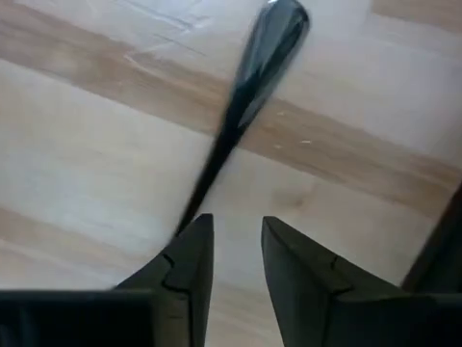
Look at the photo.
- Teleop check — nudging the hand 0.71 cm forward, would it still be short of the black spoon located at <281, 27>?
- yep
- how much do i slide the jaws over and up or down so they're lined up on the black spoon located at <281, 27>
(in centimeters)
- 1.3 cm to the right and 6.5 cm up
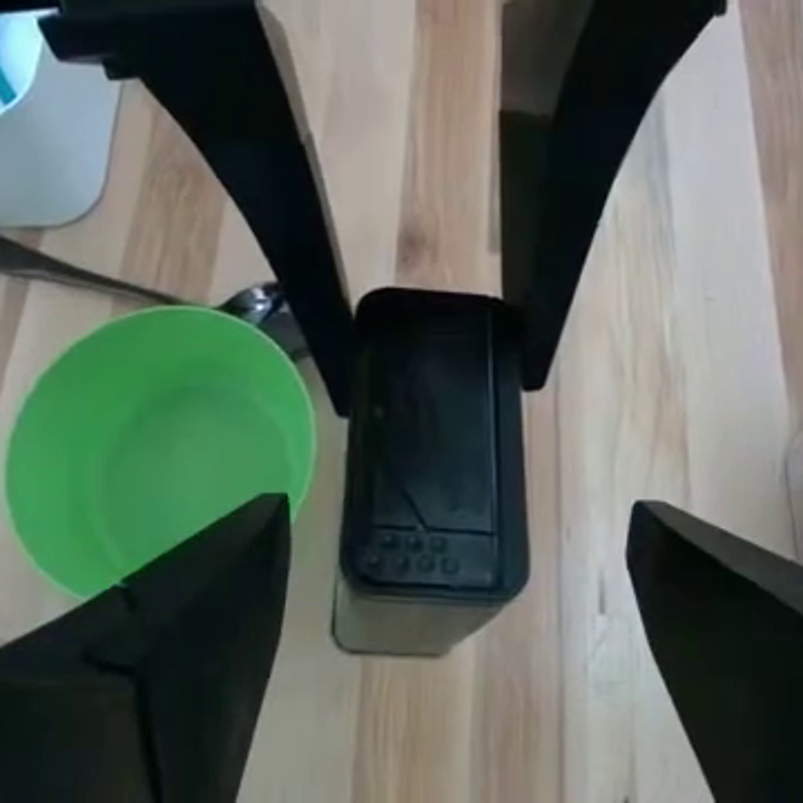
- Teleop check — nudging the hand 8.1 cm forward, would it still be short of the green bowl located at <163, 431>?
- yep
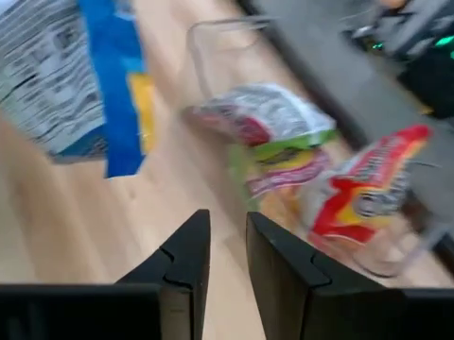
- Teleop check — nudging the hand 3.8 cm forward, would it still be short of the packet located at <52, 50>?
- nope
